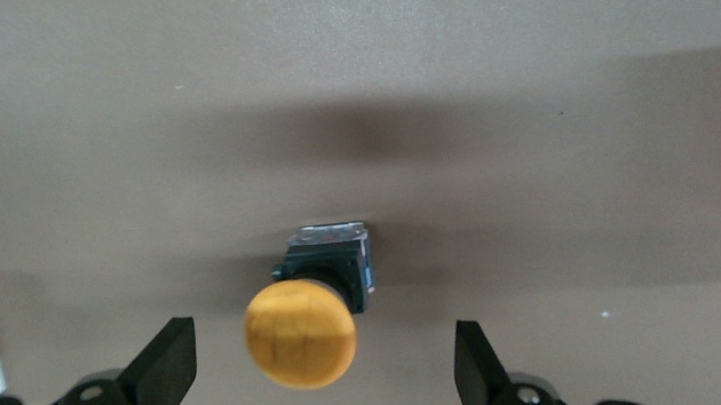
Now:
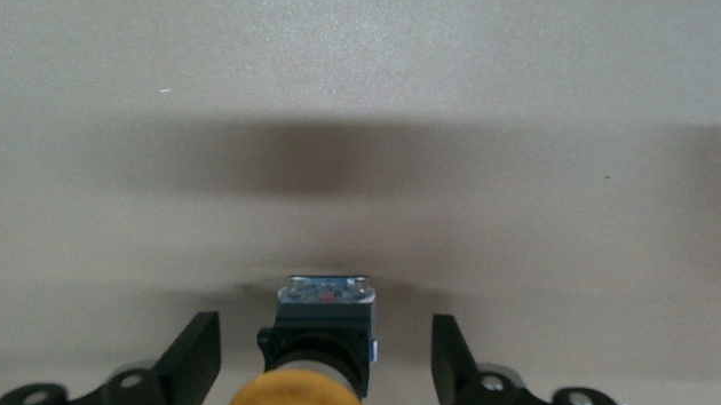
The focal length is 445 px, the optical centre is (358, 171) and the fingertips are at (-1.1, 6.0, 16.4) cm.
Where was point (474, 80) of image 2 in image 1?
[431, 44]
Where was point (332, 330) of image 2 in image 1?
[328, 260]
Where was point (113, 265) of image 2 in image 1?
[161, 233]
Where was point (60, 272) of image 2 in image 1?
[121, 243]
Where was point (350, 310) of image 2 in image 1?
[345, 246]
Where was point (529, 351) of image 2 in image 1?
[514, 273]
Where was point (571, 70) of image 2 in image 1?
[516, 22]
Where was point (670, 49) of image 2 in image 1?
out of view
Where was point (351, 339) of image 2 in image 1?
[345, 266]
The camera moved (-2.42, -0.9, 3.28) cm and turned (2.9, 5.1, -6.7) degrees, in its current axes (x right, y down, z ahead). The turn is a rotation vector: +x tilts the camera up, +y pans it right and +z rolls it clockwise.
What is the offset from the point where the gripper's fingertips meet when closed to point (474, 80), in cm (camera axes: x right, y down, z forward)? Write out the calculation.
Match in image 1: (431, 44)
Lens distortion: small
With the camera's turn undone = (431, 44) rotated by (-2.9, -5.1, 6.7) degrees = (403, 76)
Disparity in x = 403 − 474 = -71 px
Pixels from centre = 403 − 358 = 45 px
Depth = (focal length × move right − pixels from centre × move ahead) / disparity = (445 × (-2.42) − 45 × 3.28) / (-71) = (-1076.9 − 147.6) / (-71) = -1224.5 / (-71) = 17.2 cm
Right of the camera = (x − centre x) × depth / focal length = (474 − 358) × 17.2 / 445 = 4.5 cm
Down from the camera = (y − centre y) × depth / focal length = (80 − 171) × 17.2 / 445 = -3.5 cm
From the fingertips = (right, down, depth) − fingertips = (4.5, -3.5, 17.2) − (-1.1, 6.0, 16.4) = (5.6, -9.5, 0.8) cm
Between the fingers? no
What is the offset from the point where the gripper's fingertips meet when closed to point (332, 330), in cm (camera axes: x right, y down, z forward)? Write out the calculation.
Match in image 1: (328, 260)
Lens distortion: small
With the camera's turn undone = (328, 260) rotated by (-2.9, -5.1, 6.7) degrees = (276, 278)
Disparity in x = 276 − 332 = -56 px
Pixels from centre = 276 − 358 = -82 px
Depth = (focal length × move right − pixels from centre × move ahead) / disparity = (445 × (-2.42) − (-82) × 3.28) / (-56) = (-1076.9 − (-268.96)) / (-56) = -807.94 / (-56) = 14.4 cm
Right of the camera = (x − centre x) × depth / focal length = (332 − 358) × 14.4 / 445 = -0.8 cm
Down from the camera = (y − centre y) × depth / focal length = (330 − 171) × 14.4 / 445 = 5.1 cm
From the fingertips = (right, down, depth) − fingertips = (-0.8, 5.1, 14.4) − (-1.1, 6.0, 16.4) = (0.3, -0.9, -2.0) cm
Between the fingers? yes
